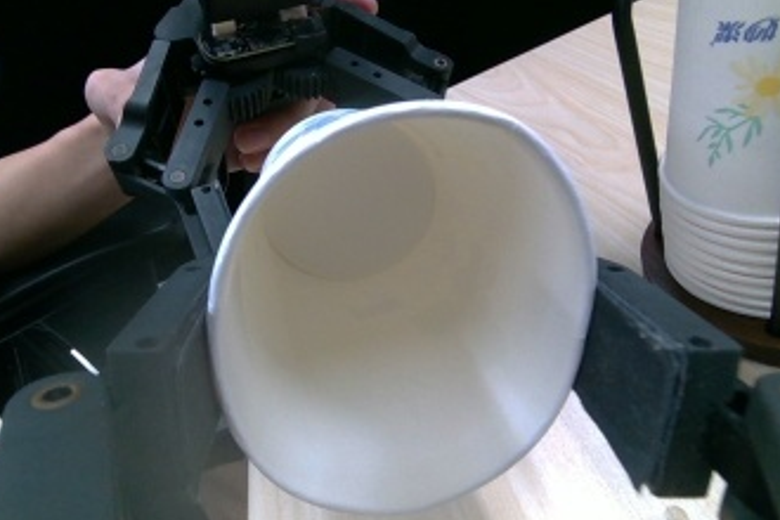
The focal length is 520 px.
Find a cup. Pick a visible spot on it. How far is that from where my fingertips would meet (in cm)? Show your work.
Where the fingertips would meet: pixel (394, 284), depth ≈ 11.2 cm
Cup: pixel (400, 296), depth ≈ 13.4 cm
Ahead = object depth - fingertip depth = 13.4 - 11.2 = 2.2 cm
Right of the fingertips ≈ 0.3 cm
Down from the fingertips ≈ 0.4 cm
Distance = √(ahead² + right² + down²) = √(2.2² + 0.3² + 0.4²) = 2.3 cm
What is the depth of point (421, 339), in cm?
12.0
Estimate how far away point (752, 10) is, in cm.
13.3
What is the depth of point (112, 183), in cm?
33.4
